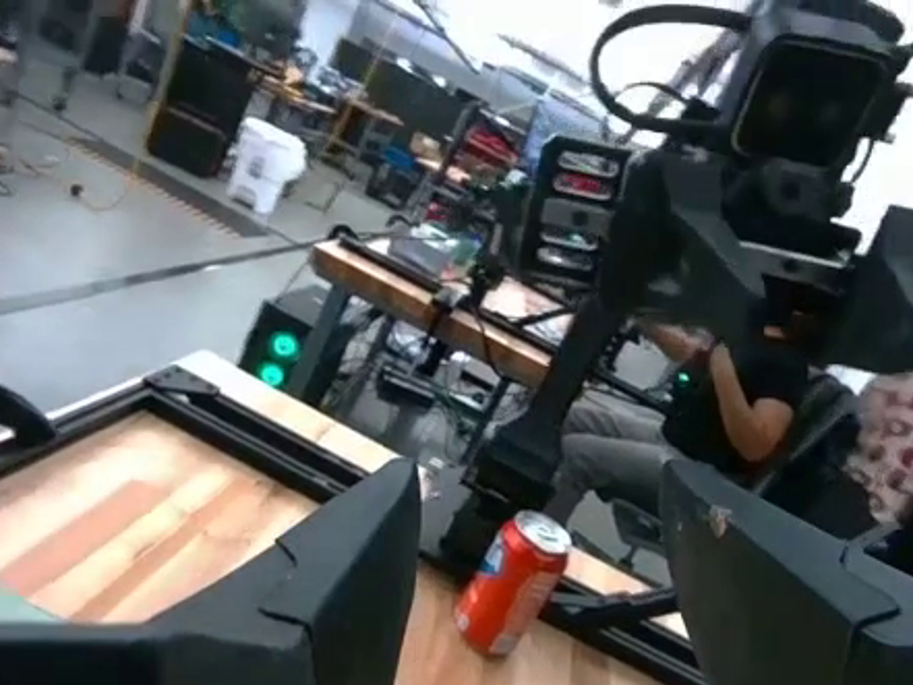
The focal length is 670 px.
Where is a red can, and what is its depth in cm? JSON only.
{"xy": [510, 584], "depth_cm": 57.4}
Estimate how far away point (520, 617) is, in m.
0.587
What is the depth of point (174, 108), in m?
4.971
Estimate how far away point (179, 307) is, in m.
3.080
